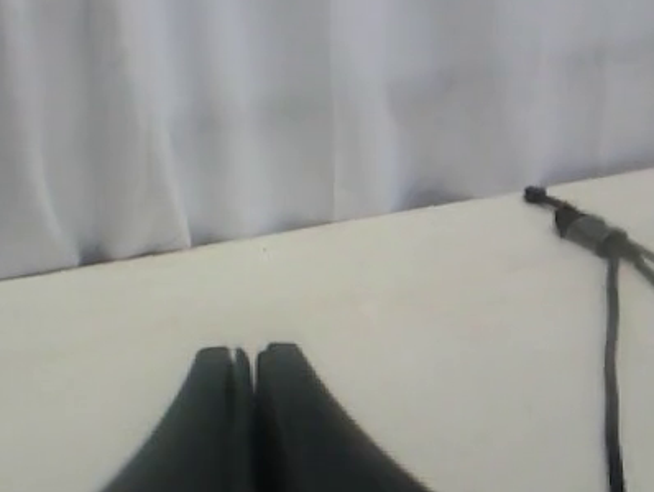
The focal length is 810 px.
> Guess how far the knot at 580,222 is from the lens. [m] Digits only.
0.687
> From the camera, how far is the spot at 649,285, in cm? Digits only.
61.5
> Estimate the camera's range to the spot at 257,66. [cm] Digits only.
67.4
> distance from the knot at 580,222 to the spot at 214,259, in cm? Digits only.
30.5
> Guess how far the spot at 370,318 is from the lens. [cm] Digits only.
59.5
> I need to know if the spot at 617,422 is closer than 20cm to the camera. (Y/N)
N.
